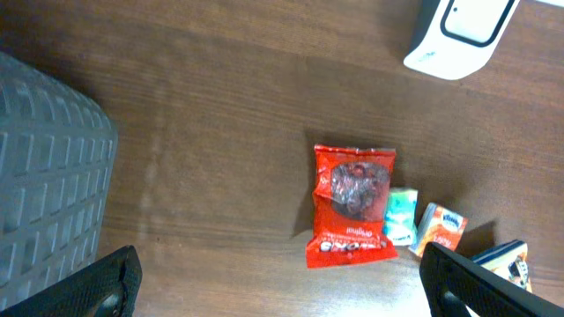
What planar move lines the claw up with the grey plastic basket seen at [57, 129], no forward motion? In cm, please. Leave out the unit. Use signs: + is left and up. (16.5, 0.1)
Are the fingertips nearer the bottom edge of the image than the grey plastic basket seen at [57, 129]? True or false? True.
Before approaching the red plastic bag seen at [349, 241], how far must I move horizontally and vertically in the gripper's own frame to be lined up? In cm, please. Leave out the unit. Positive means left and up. (-8.4, -18.3)
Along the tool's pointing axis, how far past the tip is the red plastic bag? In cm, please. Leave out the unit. 21.1
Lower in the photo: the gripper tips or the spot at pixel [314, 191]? The gripper tips.
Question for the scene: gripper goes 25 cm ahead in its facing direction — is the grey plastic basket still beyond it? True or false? False.
